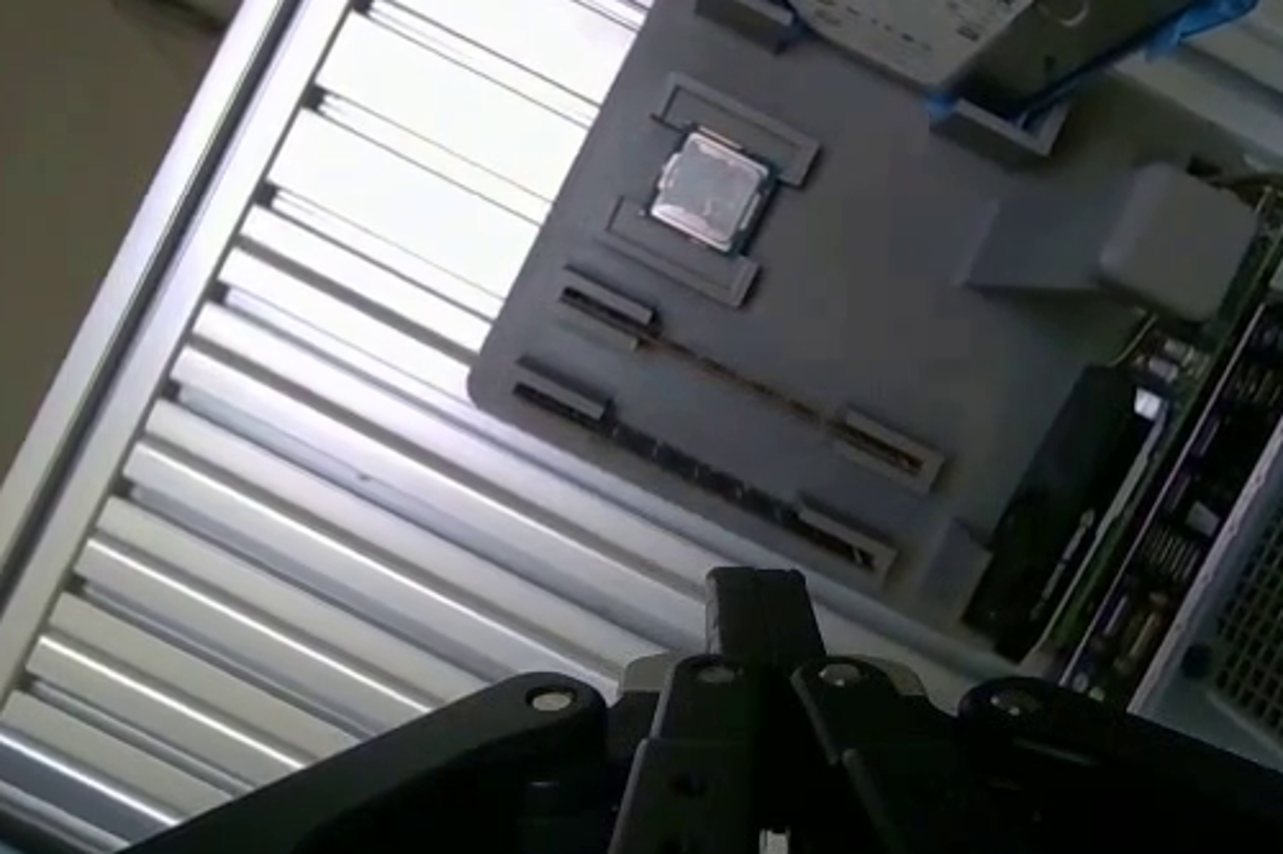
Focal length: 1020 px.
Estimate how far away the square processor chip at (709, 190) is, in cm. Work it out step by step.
Actual size ≈ 3.4 cm
Edge pixels: (666, 169), (756, 214)
Size in the image = √((756 − 666)² + (214 − 169)²) = 101 px
Distance from the camera = focal length × actual size ÷ size in the image = 1020 × 3.4 ÷ 101 = 34.3 cm
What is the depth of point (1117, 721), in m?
0.102
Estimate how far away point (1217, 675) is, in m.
0.289
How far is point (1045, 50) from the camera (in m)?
0.276
